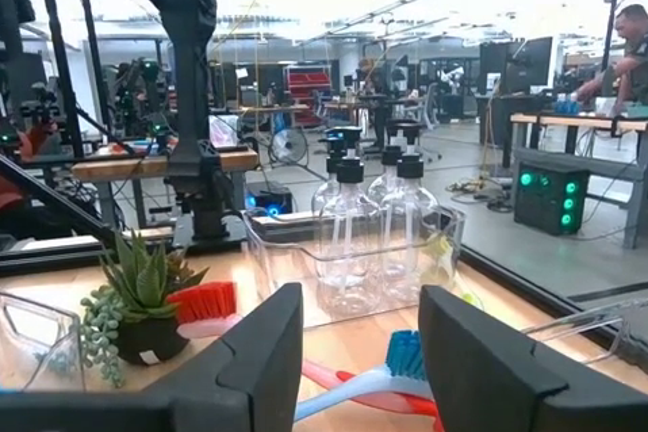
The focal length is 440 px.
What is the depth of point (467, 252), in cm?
66.5
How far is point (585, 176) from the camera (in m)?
3.238
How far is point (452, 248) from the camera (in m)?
0.534
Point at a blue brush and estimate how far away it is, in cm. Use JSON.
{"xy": [398, 377], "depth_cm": 33.6}
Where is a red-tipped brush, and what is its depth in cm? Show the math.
Location: (206, 317)
Opposite edges: (176, 315), (236, 305)
Apparent size = sqrt((236 - 176)**2 + (315 - 305)**2) = 61 px
Actual size ~ 5.7 cm
Distance from the camera = focal length * actual size / apparent size = 440 * 5.7 / 61 = 41.1 cm
